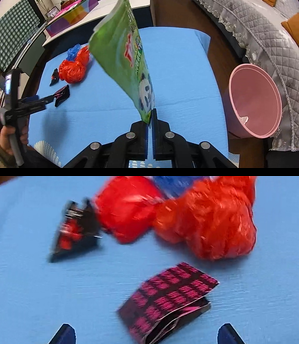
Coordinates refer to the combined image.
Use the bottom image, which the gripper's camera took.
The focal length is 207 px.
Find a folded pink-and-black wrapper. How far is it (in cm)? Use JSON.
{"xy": [167, 307], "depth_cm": 14.2}
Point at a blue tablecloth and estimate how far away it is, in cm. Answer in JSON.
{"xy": [298, 270], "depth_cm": 17.8}
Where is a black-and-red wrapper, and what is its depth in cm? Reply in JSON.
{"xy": [76, 230], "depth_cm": 20.1}
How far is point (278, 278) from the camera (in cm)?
17.7
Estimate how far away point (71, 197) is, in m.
0.250
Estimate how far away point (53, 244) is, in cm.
21.9
